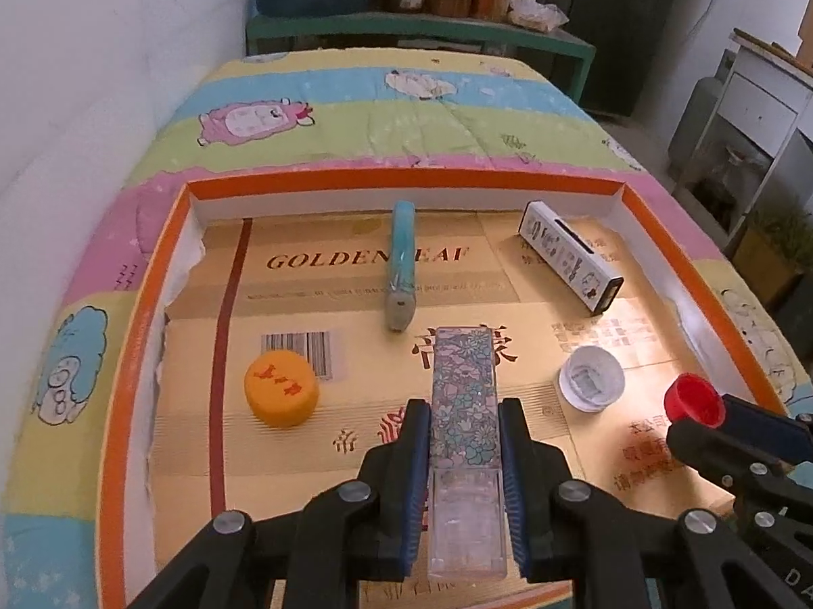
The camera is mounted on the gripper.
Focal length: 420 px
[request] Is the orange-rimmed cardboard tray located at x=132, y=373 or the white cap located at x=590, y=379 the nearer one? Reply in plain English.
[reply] Of the orange-rimmed cardboard tray located at x=132, y=373 and the white cap located at x=590, y=379, nearest the camera position is the orange-rimmed cardboard tray.
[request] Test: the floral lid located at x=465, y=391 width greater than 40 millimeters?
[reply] no
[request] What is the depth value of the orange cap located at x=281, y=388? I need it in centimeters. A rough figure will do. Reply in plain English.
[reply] The distance from the camera to the orange cap located at x=281, y=388 is 15 centimeters.
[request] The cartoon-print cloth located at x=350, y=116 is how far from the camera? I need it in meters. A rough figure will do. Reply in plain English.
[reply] The camera is separated from the cartoon-print cloth located at x=350, y=116 by 0.35 meters.
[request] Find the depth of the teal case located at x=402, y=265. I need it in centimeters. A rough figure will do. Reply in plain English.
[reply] The distance between the lens and the teal case located at x=402, y=265 is 19 centimeters.
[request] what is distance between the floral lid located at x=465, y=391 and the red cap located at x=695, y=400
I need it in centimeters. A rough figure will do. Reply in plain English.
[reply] A straight line from the floral lid located at x=465, y=391 to the red cap located at x=695, y=400 would be 12 centimeters long.
